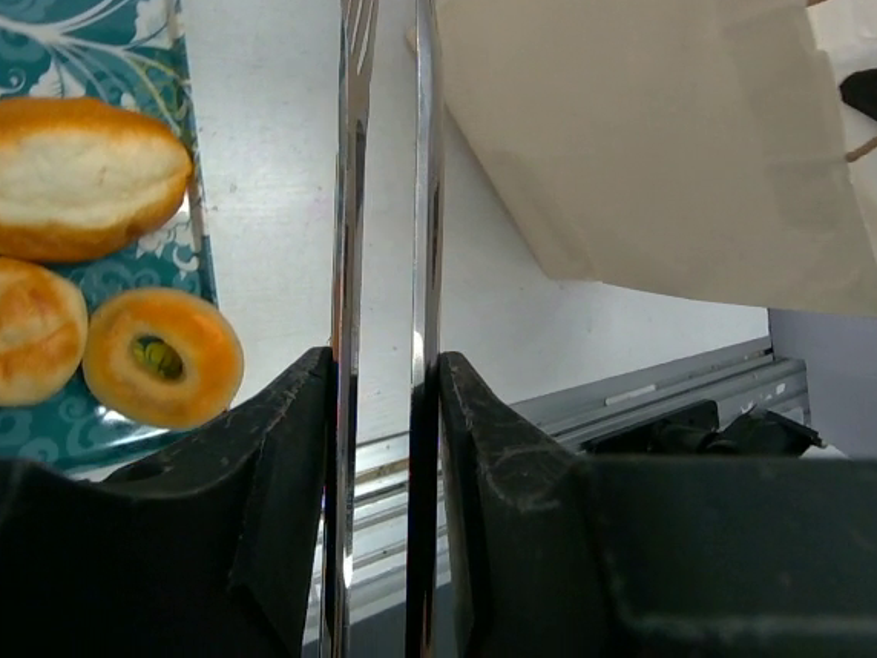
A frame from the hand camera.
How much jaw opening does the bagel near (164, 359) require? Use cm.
~9.2 cm
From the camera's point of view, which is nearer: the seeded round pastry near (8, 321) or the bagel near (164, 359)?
the seeded round pastry
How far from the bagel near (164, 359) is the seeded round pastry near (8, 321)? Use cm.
~8.7 cm
